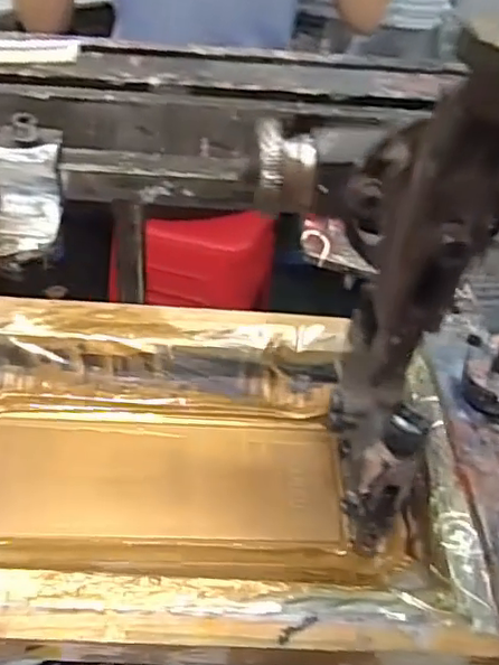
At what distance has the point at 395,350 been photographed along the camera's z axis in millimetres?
225

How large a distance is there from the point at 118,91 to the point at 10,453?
20.6cm

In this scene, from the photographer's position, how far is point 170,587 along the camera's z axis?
21.4 cm

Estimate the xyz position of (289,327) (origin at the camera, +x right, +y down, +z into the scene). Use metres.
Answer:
(0.018, 0.000, 0.311)

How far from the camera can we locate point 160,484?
274mm

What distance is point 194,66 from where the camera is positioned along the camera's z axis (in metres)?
0.395

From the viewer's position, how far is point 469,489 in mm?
254

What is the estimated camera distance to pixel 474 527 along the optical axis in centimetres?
24.2

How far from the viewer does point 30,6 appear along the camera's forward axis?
1175 mm

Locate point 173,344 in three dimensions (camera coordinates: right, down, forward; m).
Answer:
(-0.035, 0.007, 0.304)

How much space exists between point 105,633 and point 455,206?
0.167m

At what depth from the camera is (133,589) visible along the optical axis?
212 mm

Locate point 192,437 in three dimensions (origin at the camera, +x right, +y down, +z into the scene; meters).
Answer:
(-0.026, 0.048, 0.291)

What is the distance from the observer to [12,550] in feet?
0.776

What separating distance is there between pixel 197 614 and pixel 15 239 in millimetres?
209

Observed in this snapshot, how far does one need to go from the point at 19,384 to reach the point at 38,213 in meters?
0.100
